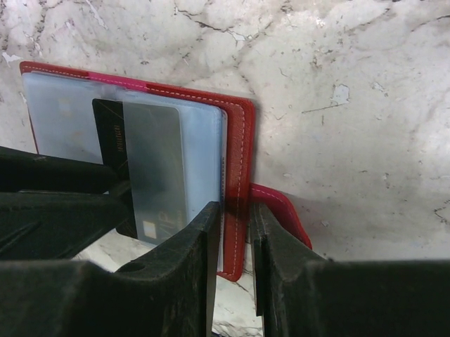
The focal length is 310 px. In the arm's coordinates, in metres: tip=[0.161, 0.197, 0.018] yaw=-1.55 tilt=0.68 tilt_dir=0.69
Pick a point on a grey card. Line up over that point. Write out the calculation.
Grey card: at (153, 123)
Where the gripper would land: (239, 204)
Gap right in the picture ≈ -0.043 m
Gap up in the picture ≈ 0.039 m
Picture right, in the arm's axes = (cos(yaw), sin(yaw)) = (cos(-1.55), sin(-1.55)) = (0.021, -1.000)
Picture up, in the arm's axes = (-sin(yaw), cos(yaw)) = (1.000, 0.021)
Move = gap right · picture right + gap up · picture up = -0.043 · (0.021, -1.000) + 0.039 · (1.000, 0.021) = (0.038, 0.044) m
Goal = tip + move = (0.161, 0.197) + (0.038, 0.044) = (0.199, 0.241) m
Length of the move = √(0.038² + 0.044²) = 0.058 m
Lined up already (within 0.02 m)? 0.058 ≥ 0.02, so no
